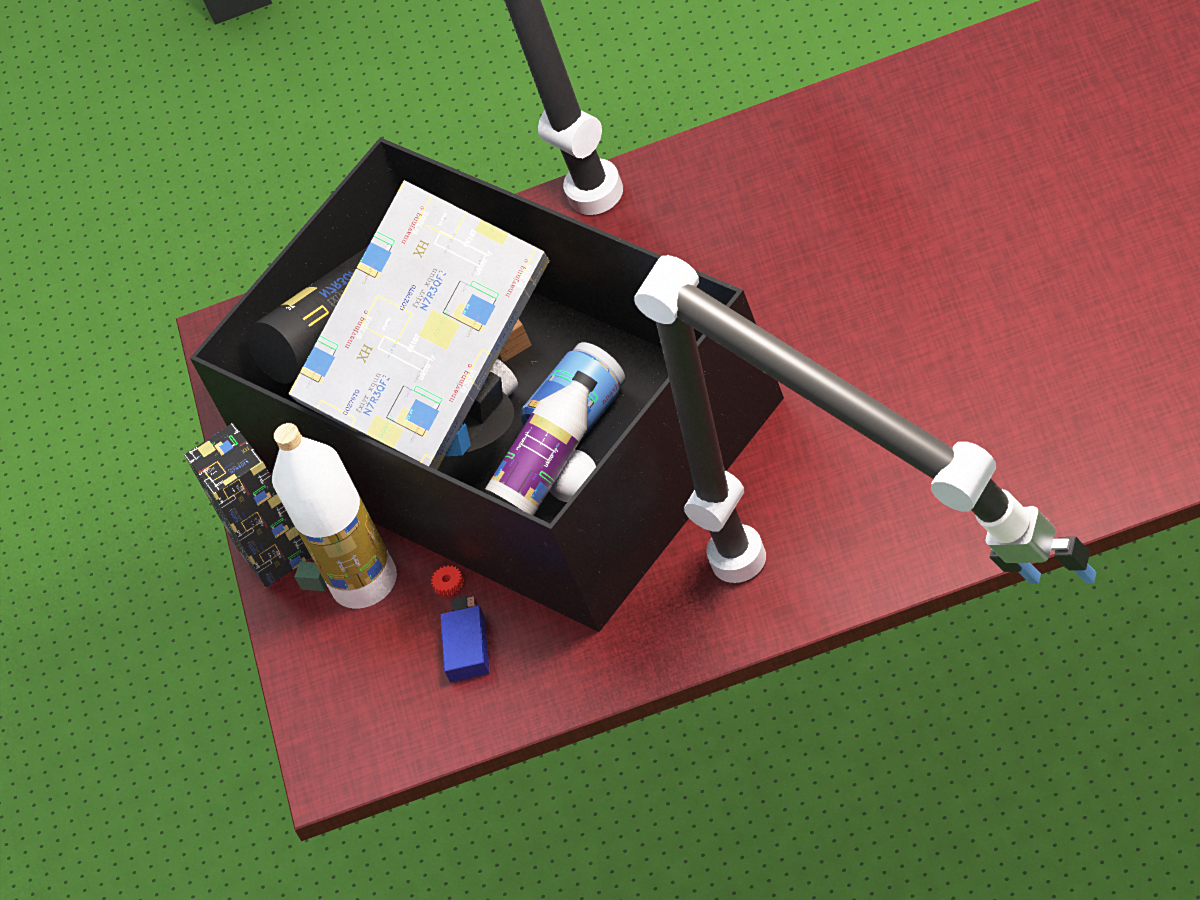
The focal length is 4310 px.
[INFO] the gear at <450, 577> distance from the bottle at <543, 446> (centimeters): 22
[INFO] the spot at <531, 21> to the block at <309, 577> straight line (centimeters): 76
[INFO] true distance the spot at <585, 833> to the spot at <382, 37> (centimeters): 170
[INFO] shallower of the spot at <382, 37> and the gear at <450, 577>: gear at <450, 577>
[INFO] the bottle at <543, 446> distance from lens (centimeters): 532
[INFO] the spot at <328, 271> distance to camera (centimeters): 560
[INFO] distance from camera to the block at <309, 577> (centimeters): 544
